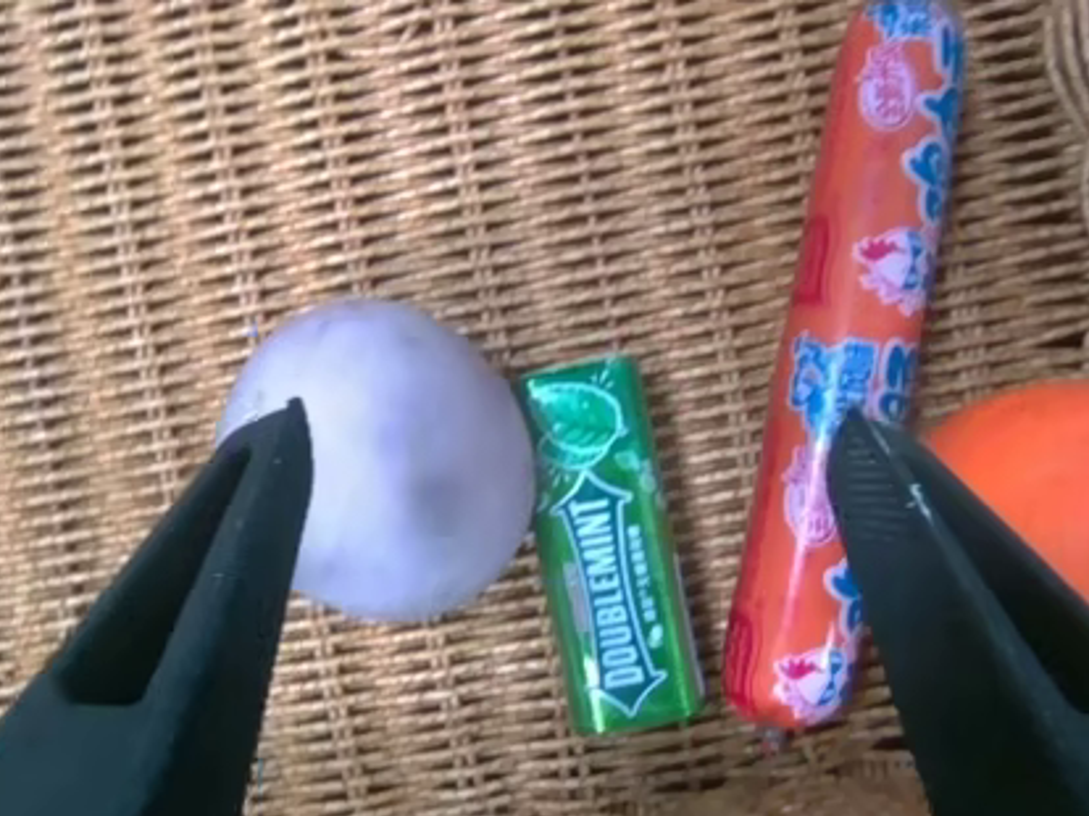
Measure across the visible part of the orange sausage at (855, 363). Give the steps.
Real span ≈ 2.7 cm
Endpoints: (781, 349), (910, 375)
Span in the image = sqrt((910 - 781)^2 + (375 - 349)^2) = 132 px
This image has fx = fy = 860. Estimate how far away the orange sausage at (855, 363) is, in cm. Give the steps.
Distance = focal length * real span / span in the image = 860 * 2.7 / 132 = 17.6 cm
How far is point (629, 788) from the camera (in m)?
0.212
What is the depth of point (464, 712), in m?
0.212
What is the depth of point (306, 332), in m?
0.170
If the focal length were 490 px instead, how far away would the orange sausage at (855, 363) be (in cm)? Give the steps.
Distance = focal length * real span / span in the image = 490 * 2.7 / 132 = 10.0 cm
